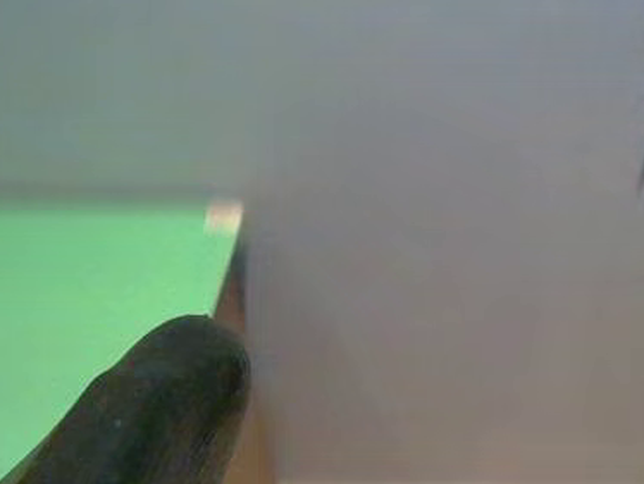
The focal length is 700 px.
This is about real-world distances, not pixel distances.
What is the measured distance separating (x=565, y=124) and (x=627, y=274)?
16.2cm

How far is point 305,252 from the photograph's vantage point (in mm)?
597

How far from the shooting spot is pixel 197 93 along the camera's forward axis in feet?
1.712

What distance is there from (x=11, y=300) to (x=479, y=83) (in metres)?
0.348

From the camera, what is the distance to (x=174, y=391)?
77 millimetres

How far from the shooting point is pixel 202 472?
0.083 meters

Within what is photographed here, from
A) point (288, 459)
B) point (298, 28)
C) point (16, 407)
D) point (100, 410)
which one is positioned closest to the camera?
point (100, 410)

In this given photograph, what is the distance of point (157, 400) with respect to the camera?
0.074 metres

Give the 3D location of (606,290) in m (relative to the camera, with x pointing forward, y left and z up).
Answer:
(0.597, -0.254, -0.043)

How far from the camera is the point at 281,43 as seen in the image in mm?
496

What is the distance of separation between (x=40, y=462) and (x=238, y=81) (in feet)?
1.537

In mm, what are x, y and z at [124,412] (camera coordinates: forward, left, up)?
(71, 19, -17)

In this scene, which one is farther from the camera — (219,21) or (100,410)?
(219,21)

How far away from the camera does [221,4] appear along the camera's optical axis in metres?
0.483

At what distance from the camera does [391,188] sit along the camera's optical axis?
0.556 meters

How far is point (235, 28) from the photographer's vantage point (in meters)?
0.492

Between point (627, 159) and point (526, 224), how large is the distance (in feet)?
0.311

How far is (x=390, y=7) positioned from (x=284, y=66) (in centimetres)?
8.4

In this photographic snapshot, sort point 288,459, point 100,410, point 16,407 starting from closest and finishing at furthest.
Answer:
point 100,410, point 16,407, point 288,459

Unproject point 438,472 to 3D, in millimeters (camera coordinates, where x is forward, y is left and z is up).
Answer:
(784, -134, -268)

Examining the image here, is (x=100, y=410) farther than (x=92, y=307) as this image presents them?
No

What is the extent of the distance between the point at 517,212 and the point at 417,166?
0.093m
